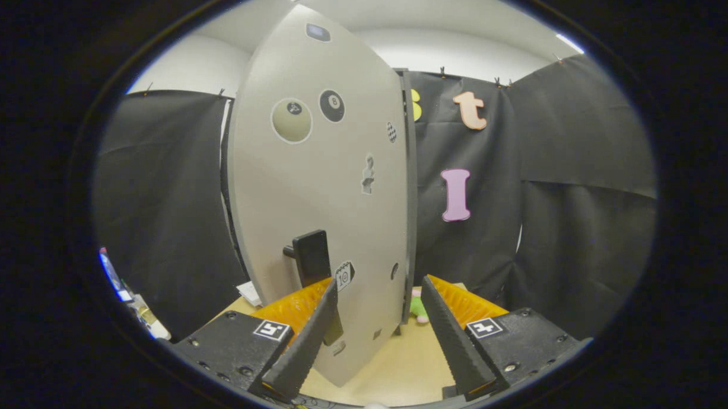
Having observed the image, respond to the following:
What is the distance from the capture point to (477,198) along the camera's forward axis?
0.861 m

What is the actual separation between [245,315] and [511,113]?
1.313 metres

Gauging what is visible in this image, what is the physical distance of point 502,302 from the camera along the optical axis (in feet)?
2.821

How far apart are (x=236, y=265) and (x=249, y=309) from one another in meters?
0.458

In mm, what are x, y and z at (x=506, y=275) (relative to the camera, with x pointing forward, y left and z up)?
(863, -885, -513)

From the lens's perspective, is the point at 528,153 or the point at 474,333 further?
the point at 528,153

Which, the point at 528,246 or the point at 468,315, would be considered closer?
the point at 468,315

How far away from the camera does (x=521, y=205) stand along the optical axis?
2.590 feet

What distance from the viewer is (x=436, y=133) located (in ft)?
2.799

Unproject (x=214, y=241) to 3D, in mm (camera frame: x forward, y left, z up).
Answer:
(842, 884, -247)

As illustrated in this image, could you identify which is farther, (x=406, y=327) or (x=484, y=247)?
(x=484, y=247)

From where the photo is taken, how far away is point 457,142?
83.8 cm

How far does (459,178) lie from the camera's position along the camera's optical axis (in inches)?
33.88

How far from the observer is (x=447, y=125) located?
833mm

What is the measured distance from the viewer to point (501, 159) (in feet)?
2.604

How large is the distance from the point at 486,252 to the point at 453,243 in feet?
0.764

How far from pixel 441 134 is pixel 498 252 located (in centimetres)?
81.8
